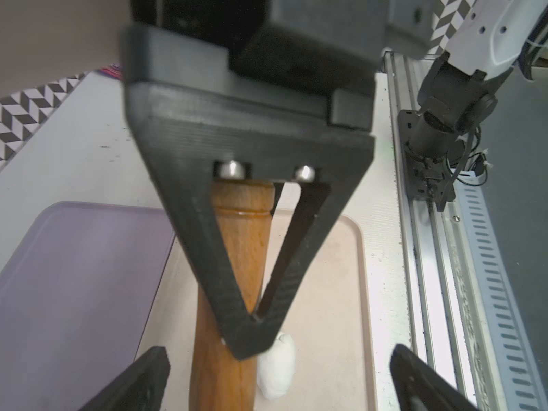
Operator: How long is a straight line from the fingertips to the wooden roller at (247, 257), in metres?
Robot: Approximately 0.036 metres.
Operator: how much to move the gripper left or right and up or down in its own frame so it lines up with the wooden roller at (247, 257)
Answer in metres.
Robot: Left 0.002 metres, up 0.035 metres.
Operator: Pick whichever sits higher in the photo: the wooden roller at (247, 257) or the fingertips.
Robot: The wooden roller at (247, 257).
